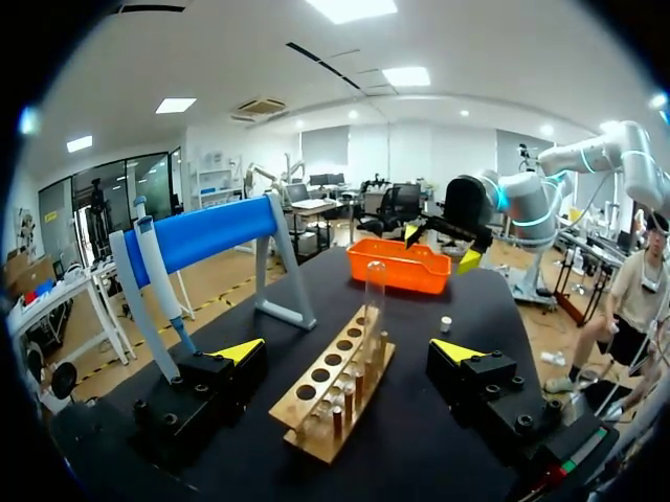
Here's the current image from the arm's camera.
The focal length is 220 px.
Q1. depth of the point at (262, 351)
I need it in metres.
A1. 0.101 m

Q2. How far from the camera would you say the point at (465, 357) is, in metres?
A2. 0.080 m

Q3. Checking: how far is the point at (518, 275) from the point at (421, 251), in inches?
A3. 85.6 in

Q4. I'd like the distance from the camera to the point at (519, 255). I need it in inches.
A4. 118.3 in

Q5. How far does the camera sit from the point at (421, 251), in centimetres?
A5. 67.1 cm

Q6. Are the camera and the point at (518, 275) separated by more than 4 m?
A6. no

